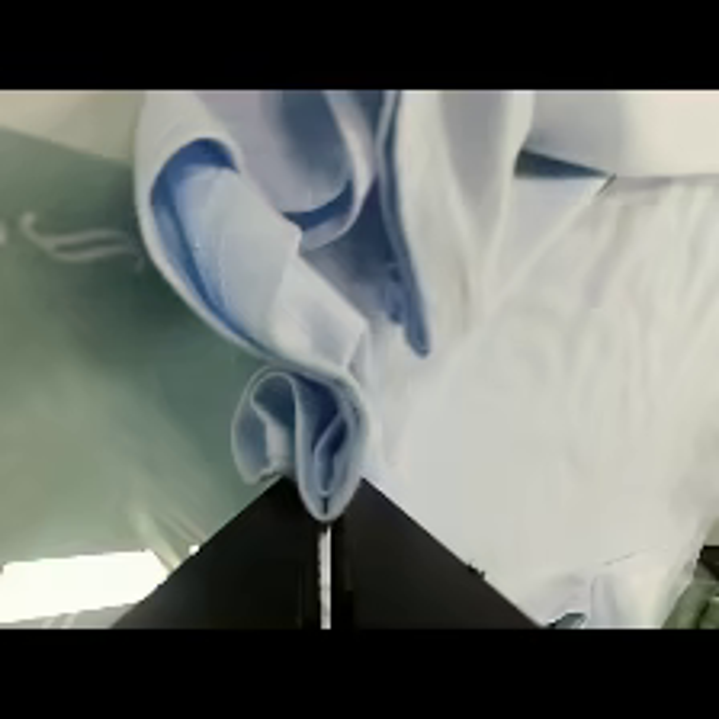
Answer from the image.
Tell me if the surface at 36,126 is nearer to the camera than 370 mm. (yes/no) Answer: yes
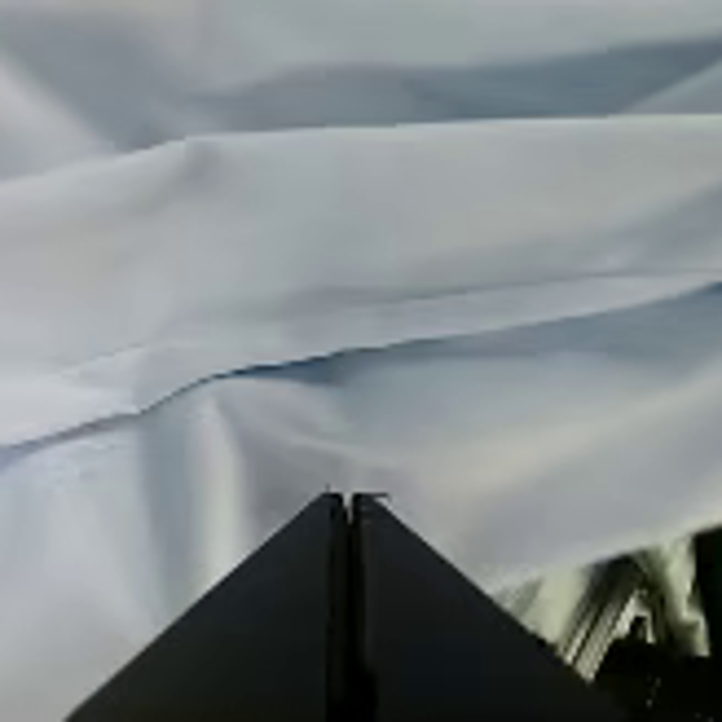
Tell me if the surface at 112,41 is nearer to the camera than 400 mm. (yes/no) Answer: yes
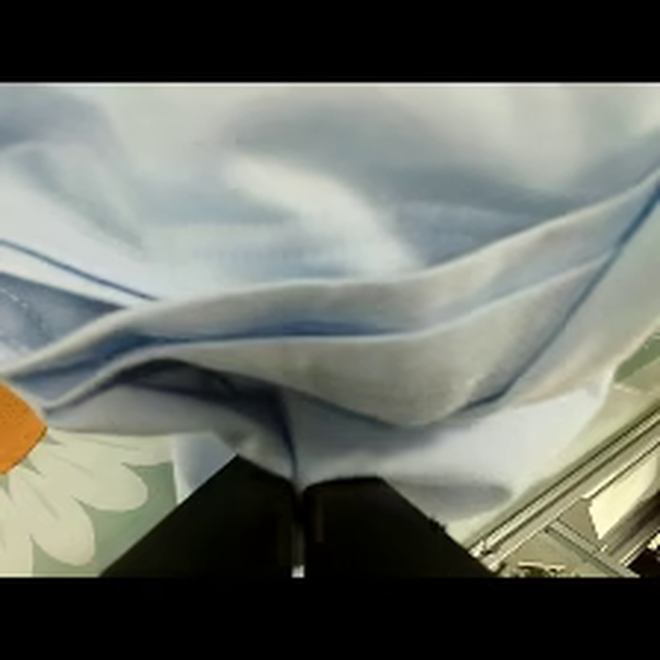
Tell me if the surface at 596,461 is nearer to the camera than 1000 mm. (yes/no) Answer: yes
